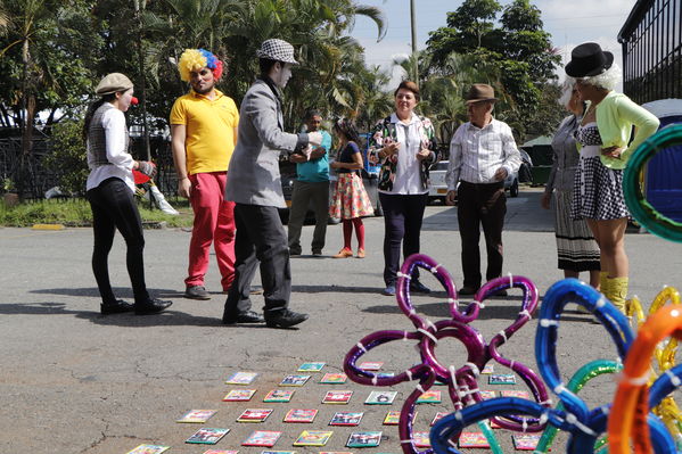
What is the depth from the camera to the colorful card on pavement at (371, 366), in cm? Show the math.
Edges: (359, 365), (381, 366)
Actual span across the line of sight ≈ 13.3 cm
Span in pixels = √((381 - 359)² + (366 - 365)²) = 22 px
Focal length ≈ 770 px
Distance from the camera = focal length × actual span / span in pixels = 770 × 13.3 / 22 = 465.5 cm
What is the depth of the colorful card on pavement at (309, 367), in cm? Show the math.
Edges: (298, 367), (323, 367)
Actual span across the line of sight ≈ 14.3 cm
Span in pixels = 323 - 298 = 25 px
Distance from the camera = focal length × actual span / span in pixels = 770 × 14.3 / 25 = 440.4 cm
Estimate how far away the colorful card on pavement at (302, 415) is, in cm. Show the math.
Edges: (284, 415), (315, 416)
Actual span across the line of sight ≈ 14.4 cm
Span in pixels = √((315 - 284)² + (416 - 415)²) = 31 px
Distance from the camera = focal length × actual span / span in pixels = 770 × 14.4 / 31 = 357.7 cm
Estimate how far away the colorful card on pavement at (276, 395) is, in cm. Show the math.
Edges: (265, 395), (292, 396)
Actual span across the line of sight ≈ 13.7 cm
Span in pixels = √((292 - 265)² + (396 - 395)²) = 27 px
Distance from the camera = focal length × actual span / span in pixels = 770 × 13.7 / 27 = 390.7 cm
